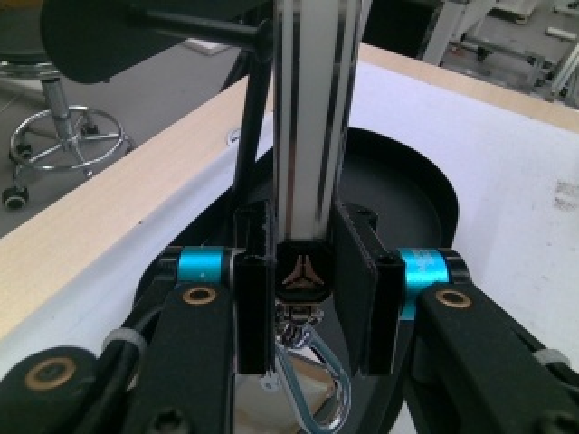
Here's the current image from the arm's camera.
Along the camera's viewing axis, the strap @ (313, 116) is 8cm out.
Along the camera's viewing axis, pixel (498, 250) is 32cm out.
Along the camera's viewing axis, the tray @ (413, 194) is 35cm out.
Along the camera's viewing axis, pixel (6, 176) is 115cm out.
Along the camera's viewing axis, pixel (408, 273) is 7cm out.
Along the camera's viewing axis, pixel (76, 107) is 119cm out.
